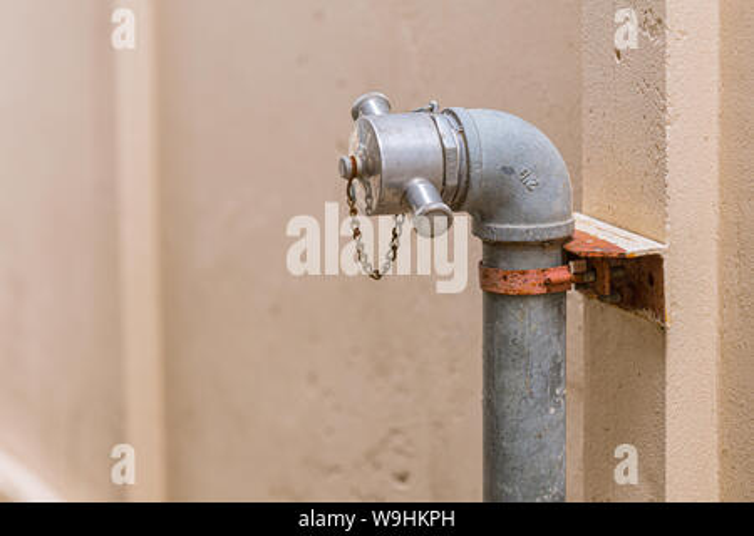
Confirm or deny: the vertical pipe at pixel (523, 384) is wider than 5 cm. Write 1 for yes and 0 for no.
1
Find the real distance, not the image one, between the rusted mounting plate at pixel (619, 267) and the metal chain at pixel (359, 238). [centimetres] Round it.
Approximately 24 cm
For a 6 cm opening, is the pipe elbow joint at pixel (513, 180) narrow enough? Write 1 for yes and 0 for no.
0
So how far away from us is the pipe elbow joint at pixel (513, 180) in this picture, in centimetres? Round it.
Approximately 121 cm
